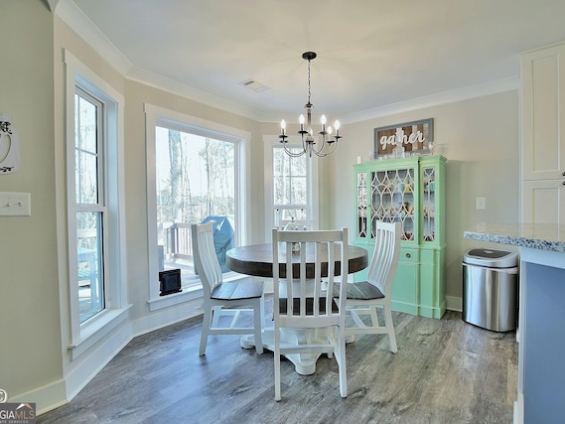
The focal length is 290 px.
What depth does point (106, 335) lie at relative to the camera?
7.28 feet

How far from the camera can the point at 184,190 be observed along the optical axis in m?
3.18

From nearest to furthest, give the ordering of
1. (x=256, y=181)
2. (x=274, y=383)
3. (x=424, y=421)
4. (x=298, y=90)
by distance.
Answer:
(x=424, y=421) → (x=274, y=383) → (x=298, y=90) → (x=256, y=181)

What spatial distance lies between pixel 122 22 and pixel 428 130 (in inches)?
120

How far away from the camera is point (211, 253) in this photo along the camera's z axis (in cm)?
255

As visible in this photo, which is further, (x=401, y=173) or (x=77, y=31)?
(x=401, y=173)

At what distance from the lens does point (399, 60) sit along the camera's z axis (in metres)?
2.37

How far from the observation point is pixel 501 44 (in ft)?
6.97

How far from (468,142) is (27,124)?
366 centimetres

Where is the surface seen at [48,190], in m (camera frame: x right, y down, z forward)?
(-1.34, -0.13, 1.70)

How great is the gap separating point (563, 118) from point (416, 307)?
204cm

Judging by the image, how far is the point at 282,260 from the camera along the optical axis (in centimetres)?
195

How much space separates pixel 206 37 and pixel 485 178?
292 centimetres

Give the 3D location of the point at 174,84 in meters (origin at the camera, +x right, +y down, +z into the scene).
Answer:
(-1.06, -1.25, 2.88)

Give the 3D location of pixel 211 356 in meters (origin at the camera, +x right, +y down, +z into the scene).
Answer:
(-0.54, 1.10, 2.22)

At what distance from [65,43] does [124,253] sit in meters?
1.55

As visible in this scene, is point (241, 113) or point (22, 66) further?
point (241, 113)

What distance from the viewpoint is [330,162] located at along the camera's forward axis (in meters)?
4.05

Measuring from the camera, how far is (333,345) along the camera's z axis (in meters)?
1.83

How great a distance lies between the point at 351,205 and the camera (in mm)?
3894

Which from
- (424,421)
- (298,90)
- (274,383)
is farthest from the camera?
(298,90)

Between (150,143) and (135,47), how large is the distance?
2.65ft
